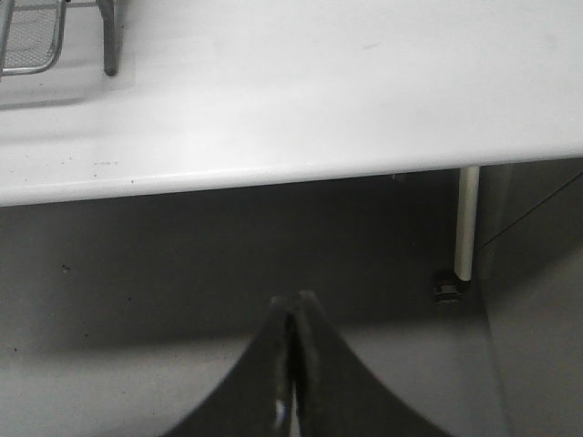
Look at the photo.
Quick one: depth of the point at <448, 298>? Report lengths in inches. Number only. 40.8
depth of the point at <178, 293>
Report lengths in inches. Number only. 43.6
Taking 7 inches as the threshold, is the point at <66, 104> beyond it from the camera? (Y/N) Y
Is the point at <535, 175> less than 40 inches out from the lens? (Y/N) Y
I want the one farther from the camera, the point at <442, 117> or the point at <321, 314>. point at <442, 117>
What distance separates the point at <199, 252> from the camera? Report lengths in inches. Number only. 44.9
